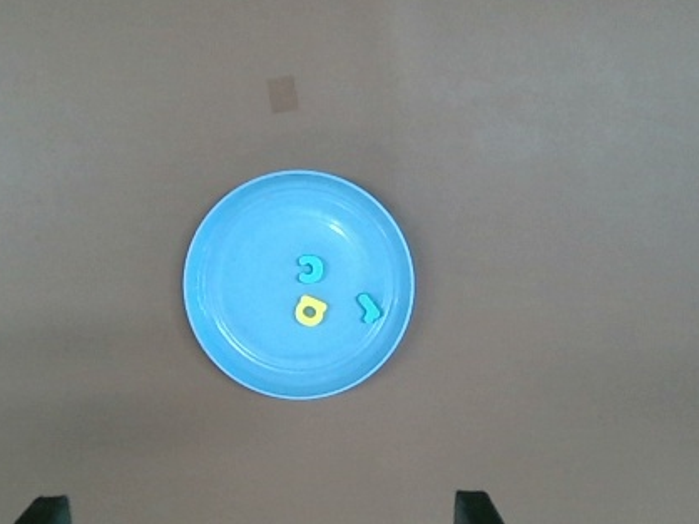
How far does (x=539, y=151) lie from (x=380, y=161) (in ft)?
0.461

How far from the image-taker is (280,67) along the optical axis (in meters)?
0.561

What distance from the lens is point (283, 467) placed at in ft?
1.943

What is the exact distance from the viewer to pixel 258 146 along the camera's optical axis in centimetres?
56.6

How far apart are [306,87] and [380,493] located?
372 mm

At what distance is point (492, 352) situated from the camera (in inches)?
23.42

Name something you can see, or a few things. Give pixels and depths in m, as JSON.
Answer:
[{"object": "blue plate", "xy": [253, 231], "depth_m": 0.565}]

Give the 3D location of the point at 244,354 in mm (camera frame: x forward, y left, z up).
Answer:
(570, 93, -82)

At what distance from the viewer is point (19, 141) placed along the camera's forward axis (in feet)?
1.806

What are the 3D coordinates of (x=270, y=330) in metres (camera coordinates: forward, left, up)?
(0.576, 0.071, -0.061)

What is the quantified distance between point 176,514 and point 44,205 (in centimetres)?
30.7

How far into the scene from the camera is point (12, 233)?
557 millimetres

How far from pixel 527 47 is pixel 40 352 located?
1.673ft

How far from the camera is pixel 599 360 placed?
601 mm

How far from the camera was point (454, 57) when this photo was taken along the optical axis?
1.871ft
